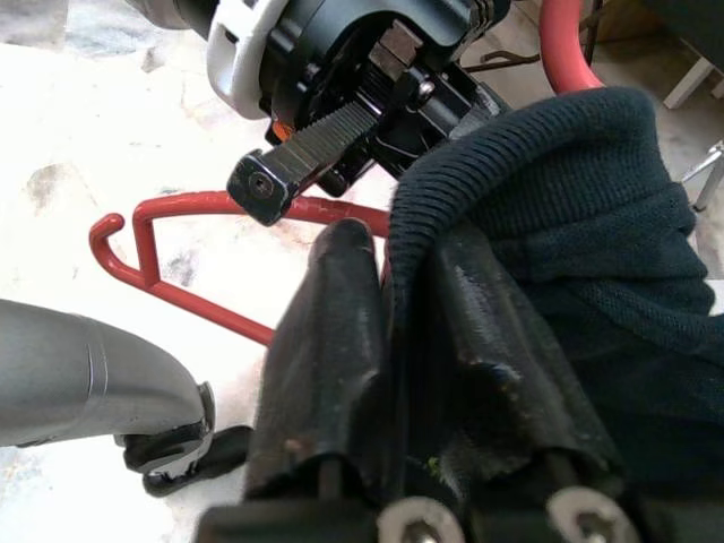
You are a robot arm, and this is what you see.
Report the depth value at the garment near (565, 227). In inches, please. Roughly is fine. 4
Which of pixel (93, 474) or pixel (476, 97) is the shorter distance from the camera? pixel (476, 97)
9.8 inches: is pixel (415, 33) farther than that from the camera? no
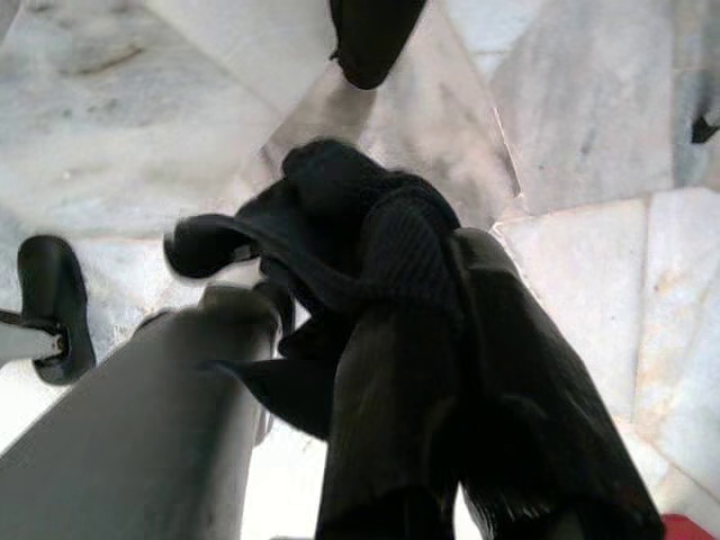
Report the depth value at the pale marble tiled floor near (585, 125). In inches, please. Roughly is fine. 26
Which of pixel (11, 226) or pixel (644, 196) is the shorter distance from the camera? pixel (11, 226)
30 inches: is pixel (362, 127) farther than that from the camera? no
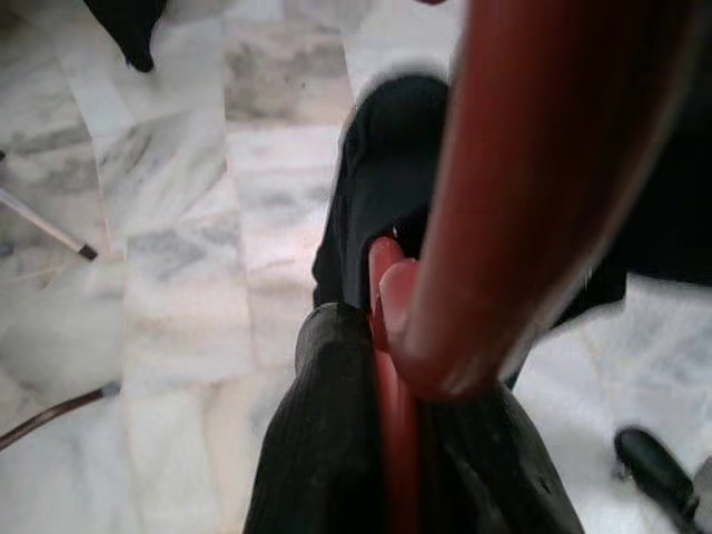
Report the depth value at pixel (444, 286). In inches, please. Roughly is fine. 3
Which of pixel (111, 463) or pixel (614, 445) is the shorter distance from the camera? pixel (614, 445)
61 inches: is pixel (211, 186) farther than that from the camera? no
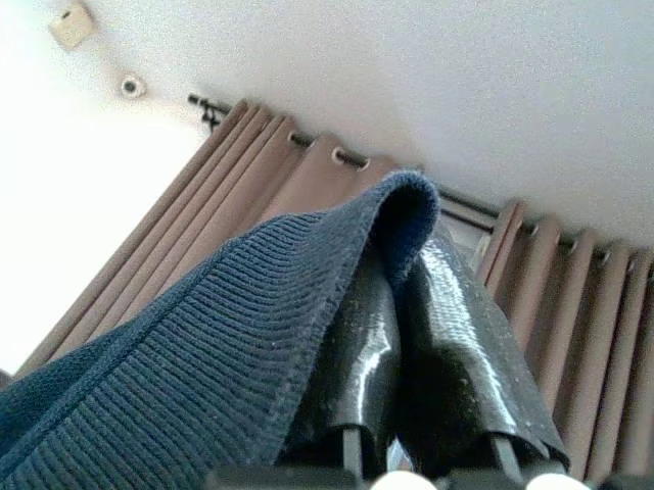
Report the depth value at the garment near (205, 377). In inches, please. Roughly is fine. 3
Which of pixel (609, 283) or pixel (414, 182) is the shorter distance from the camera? pixel (414, 182)
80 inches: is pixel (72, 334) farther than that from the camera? no
